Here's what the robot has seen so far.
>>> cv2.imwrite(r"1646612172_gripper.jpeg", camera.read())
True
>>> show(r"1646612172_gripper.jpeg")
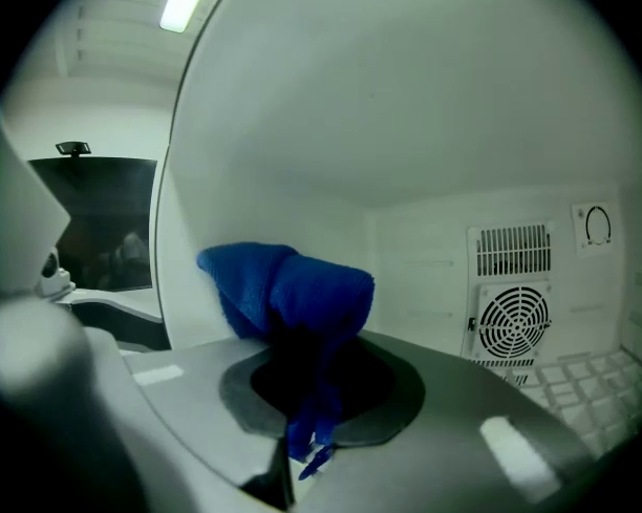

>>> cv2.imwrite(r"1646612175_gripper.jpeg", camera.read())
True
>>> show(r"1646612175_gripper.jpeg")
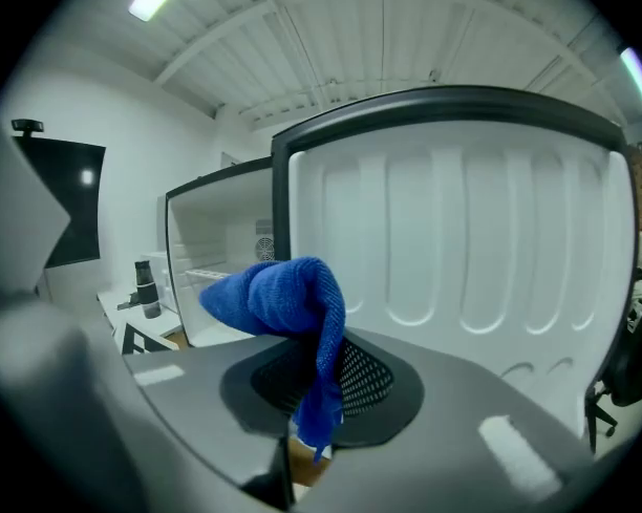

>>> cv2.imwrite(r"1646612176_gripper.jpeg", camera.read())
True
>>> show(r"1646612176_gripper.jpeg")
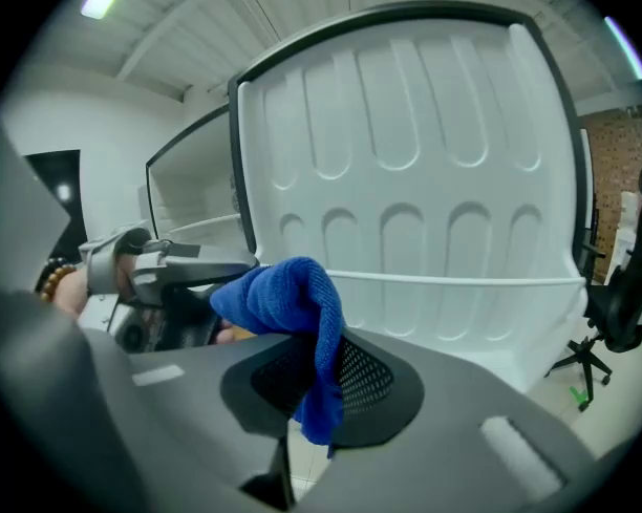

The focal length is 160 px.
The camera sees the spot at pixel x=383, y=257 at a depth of 15 centimeters.
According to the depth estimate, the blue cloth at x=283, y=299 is 8 centimeters from the camera.
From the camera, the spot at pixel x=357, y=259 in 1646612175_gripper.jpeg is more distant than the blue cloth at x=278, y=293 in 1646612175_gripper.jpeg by 6 centimeters.
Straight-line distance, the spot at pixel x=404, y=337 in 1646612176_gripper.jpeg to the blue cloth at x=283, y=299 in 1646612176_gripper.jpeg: 16 centimeters.
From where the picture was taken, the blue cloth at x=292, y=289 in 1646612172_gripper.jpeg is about 9 centimeters away.
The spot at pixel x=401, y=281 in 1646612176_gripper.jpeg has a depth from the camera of 15 centimeters.
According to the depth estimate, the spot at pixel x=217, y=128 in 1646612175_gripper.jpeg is 154 centimeters from the camera.
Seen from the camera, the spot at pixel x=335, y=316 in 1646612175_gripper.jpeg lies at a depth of 8 centimeters.
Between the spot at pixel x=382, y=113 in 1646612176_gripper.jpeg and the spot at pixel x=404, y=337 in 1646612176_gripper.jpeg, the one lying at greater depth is the spot at pixel x=404, y=337 in 1646612176_gripper.jpeg.
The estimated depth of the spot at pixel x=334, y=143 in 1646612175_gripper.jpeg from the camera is 13 centimeters.
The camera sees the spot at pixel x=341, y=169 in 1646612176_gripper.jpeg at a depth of 14 centimeters.
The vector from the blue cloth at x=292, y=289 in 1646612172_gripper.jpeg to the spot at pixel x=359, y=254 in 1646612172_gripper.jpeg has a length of 12 centimeters.
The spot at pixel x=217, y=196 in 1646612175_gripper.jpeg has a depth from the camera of 32 centimeters.
